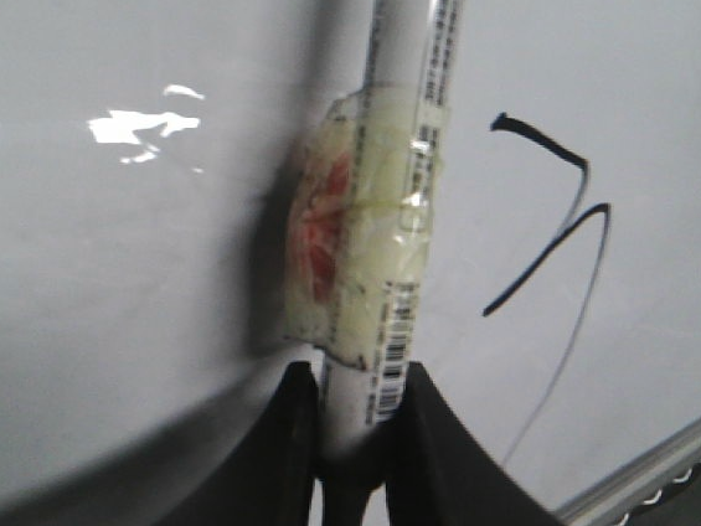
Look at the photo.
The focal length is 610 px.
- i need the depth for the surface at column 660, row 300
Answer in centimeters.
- 22.6 centimeters
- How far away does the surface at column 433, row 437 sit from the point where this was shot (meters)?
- 0.087 meters
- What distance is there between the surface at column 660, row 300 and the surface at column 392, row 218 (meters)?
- 0.172 meters
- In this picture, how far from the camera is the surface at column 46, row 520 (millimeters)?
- 118 millimeters
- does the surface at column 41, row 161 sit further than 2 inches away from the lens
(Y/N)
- Y
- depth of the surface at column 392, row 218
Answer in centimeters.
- 9.3 centimeters
